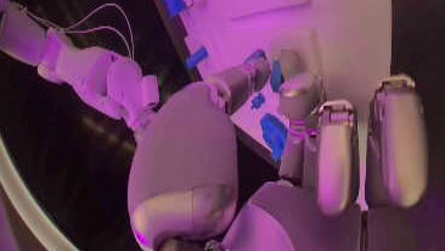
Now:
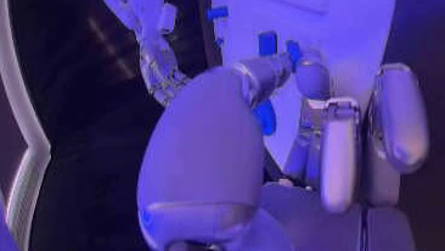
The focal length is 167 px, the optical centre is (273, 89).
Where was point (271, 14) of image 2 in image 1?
[251, 31]
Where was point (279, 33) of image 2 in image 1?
[266, 49]
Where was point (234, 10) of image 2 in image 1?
[212, 47]
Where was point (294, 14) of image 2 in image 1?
[276, 19]
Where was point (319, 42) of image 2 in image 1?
[314, 36]
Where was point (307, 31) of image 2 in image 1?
[296, 31]
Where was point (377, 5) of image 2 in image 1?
out of view
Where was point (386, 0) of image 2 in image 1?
out of view
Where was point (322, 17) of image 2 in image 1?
[309, 7]
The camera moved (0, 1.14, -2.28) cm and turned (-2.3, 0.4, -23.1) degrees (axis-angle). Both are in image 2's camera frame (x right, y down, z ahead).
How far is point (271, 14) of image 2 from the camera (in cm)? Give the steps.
In image 1: (251, 31)
Lens distortion: too large to triangulate
Depth by eye ≈ 18.3 cm
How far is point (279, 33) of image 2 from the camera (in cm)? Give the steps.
In image 1: (266, 49)
Lens distortion: too large to triangulate
Depth by eye ≈ 17.7 cm
